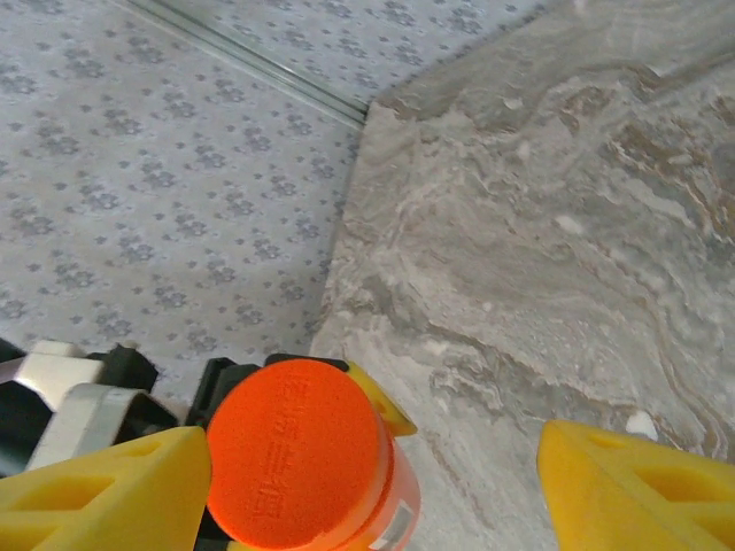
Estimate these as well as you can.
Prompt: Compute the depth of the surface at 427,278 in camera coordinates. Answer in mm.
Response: Its depth is about 556 millimetres.

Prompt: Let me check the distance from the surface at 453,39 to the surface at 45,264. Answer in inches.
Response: roughly 25.0 inches

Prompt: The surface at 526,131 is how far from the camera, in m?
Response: The depth is 0.483 metres.

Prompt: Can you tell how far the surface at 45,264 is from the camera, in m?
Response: It's 0.604 metres away.

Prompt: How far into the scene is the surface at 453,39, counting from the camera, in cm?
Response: That's 60.7 centimetres.

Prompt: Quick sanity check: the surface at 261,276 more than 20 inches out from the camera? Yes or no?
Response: Yes.

